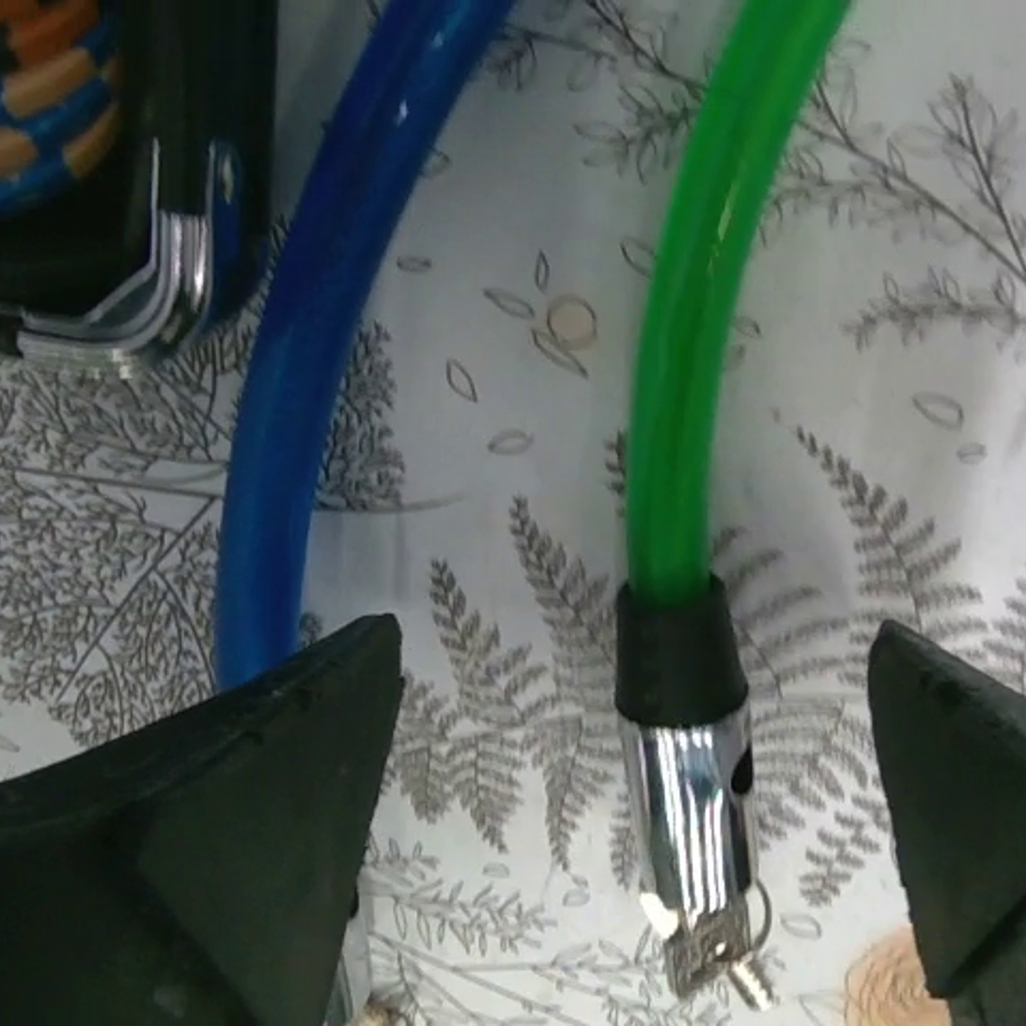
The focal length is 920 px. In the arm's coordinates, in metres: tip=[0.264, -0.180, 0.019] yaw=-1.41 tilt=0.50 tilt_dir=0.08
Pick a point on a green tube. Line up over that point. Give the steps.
Green tube: pixel (672, 422)
Spot straight below the gripper: (627, 638)
Offset right in the picture ≈ 0.006 m
Offset up in the picture ≈ 0.038 m
Picture right, in the arm's axes = (cos(yaw), sin(yaw)) = (cos(-1.41), sin(-1.41)) = (0.160, -0.987)
Picture up, in the arm's axes = (-sin(yaw), cos(yaw)) = (0.987, 0.160)
Move = offset right * picture right + offset up * picture up = 0.006 * (0.160, -0.987) + 0.038 * (0.987, 0.160) = (0.038, 0.000) m
Goal = tip + move = (0.264, -0.180) + (0.038, 0.000) = (0.302, -0.180) m
Distance to move = sqrt(0.038^2 + 0.000^2) = 0.038 m
Lined up already (within 0.02 m)? 0.038 >= 0.02, so no
